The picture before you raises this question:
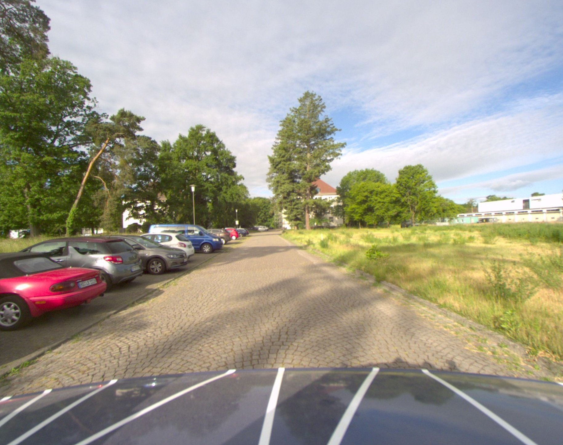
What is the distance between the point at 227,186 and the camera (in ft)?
221

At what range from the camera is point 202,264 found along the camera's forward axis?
1345cm

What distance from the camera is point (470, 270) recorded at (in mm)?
8980

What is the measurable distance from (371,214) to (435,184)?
18.4 meters

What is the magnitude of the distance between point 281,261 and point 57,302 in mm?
9253

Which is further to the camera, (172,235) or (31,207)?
(31,207)

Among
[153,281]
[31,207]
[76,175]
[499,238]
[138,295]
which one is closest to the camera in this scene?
[138,295]

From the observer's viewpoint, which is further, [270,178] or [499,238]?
[270,178]

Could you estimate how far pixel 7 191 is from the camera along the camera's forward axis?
35.6 m

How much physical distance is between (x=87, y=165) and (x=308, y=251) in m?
44.9

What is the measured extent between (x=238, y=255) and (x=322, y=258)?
5.34 m

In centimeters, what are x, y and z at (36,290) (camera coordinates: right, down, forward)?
(-408, 114, 464)

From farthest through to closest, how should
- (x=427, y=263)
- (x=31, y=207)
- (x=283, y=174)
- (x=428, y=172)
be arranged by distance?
1. (x=283, y=174)
2. (x=428, y=172)
3. (x=31, y=207)
4. (x=427, y=263)

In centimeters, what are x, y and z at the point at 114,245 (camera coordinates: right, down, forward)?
(-464, 65, 779)

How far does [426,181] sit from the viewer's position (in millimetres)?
47475

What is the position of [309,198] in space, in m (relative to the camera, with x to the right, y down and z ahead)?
(6.09, -5.03, 59.53)

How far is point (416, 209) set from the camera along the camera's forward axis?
162ft

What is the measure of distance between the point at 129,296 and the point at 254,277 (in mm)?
3691

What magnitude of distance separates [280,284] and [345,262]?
413cm

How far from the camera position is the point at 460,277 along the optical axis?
788 centimetres

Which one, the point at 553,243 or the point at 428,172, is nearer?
the point at 553,243

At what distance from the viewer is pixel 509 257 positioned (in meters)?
11.6

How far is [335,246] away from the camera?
1871 cm
